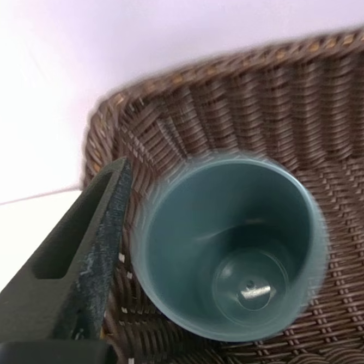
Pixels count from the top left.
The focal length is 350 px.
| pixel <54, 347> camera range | 0.065 meters |
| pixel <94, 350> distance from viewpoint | 0.064 meters |
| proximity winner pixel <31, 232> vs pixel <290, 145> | Pixel <290, 145> |
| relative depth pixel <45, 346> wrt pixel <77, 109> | -0.180 meters |
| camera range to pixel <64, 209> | 0.328 meters |
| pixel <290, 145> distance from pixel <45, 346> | 0.217 meters |
